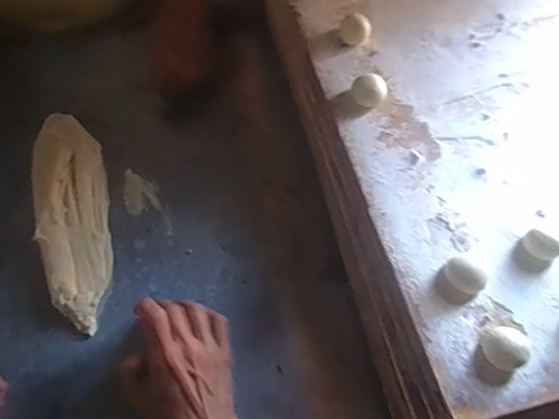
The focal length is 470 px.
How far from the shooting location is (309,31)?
1.755 ft

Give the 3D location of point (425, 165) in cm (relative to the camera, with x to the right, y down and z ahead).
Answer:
(14.1, -4.3, 46.9)

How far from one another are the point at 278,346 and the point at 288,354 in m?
0.013

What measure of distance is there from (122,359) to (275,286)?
0.171 meters

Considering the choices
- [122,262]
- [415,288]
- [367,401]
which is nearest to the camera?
[415,288]

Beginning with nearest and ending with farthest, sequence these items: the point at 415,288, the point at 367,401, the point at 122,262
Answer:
the point at 415,288 → the point at 367,401 → the point at 122,262

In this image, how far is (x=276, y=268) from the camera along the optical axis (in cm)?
51.7

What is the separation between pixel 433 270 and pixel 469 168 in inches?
4.55

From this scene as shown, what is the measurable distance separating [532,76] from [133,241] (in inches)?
18.33

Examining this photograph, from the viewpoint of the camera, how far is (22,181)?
55.1 cm

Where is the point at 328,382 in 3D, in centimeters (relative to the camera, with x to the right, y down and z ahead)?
(4.7, 16.8, 46.3)

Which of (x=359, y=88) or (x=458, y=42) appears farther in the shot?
(x=458, y=42)

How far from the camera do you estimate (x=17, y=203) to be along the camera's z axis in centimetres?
53.6

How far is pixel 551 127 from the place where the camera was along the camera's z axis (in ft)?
1.622

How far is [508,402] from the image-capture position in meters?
0.375

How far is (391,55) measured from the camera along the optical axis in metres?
0.525

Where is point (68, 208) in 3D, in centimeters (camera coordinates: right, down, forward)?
(-23.2, -0.1, 51.0)

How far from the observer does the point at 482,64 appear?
0.529 meters

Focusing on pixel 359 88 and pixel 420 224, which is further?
pixel 359 88

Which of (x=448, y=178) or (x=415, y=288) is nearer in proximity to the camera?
(x=415, y=288)

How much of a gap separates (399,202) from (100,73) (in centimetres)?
40.6

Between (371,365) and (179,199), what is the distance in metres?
0.275

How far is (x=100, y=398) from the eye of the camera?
1.451 feet
